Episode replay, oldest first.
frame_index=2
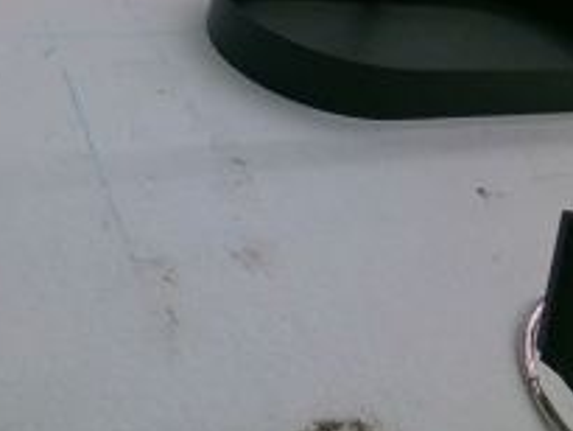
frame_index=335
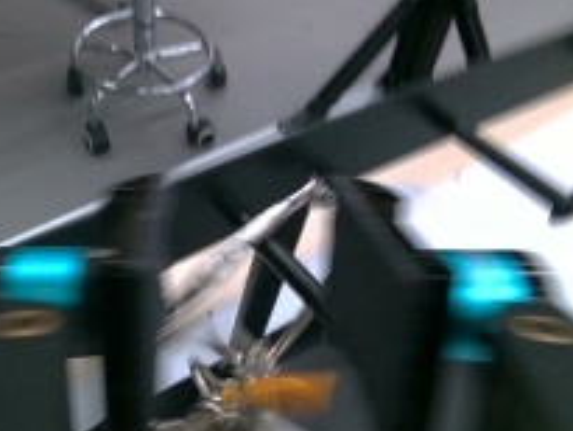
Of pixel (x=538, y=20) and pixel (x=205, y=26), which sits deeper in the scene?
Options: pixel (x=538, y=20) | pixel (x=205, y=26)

pixel (x=538, y=20)

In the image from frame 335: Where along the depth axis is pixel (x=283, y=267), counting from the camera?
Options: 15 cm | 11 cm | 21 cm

11 cm

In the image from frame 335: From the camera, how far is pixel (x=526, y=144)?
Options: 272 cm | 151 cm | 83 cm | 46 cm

46 cm

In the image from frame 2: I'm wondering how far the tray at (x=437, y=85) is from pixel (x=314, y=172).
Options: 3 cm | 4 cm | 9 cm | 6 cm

9 cm

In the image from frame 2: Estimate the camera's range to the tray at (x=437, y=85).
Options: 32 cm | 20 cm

32 cm

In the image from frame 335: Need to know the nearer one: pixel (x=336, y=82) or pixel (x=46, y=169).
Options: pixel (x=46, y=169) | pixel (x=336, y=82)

pixel (x=46, y=169)

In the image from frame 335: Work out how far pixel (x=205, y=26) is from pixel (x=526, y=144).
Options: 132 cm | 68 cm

132 cm

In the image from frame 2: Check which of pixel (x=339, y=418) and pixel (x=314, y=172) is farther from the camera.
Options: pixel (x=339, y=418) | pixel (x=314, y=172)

pixel (x=314, y=172)

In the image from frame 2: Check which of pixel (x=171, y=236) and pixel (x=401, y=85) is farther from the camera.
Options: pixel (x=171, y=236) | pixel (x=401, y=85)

pixel (x=401, y=85)

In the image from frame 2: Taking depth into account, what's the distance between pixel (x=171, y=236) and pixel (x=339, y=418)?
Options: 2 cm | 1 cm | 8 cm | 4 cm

8 cm

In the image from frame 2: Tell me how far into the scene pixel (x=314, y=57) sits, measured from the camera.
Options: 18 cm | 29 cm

29 cm

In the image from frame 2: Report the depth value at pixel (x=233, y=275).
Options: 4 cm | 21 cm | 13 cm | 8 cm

21 cm

